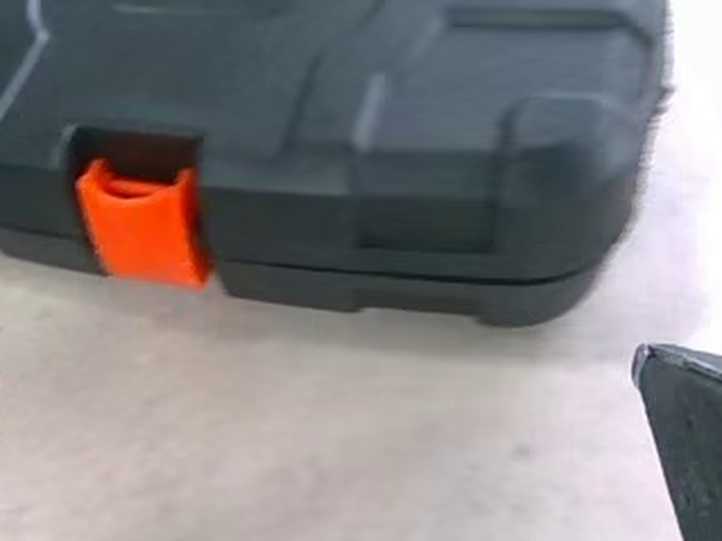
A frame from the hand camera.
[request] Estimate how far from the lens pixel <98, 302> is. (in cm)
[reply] It's about 24.6cm away.
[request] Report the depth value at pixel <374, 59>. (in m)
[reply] Maybe 0.214m.
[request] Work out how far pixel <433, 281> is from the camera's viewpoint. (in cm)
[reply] Somewhere near 21.6cm.
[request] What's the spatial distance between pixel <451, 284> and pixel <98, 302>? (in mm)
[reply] Approximately 100mm.
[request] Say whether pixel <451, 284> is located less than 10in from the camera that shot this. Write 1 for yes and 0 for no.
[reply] 1
